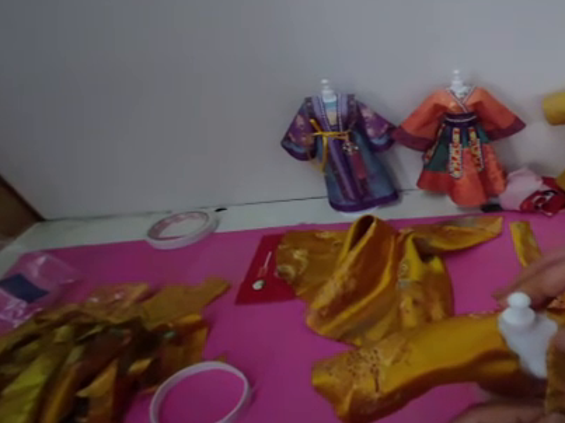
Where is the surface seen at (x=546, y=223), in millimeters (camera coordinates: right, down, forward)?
(342, 30, 521)

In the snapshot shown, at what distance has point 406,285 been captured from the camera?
0.470 meters

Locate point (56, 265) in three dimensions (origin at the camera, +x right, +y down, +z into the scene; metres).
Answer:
(-0.264, 0.080, 0.707)

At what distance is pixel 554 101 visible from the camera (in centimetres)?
47.5

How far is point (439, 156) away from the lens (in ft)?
1.929

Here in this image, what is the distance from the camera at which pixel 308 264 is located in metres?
0.604

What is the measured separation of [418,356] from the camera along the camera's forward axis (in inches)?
8.74

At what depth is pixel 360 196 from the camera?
651 mm

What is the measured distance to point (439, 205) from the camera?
2.141 ft

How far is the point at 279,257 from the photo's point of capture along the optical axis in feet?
2.072

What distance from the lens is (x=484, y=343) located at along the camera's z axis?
200 millimetres

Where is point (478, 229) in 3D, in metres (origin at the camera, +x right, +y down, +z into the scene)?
(0.251, 0.037, 0.543)
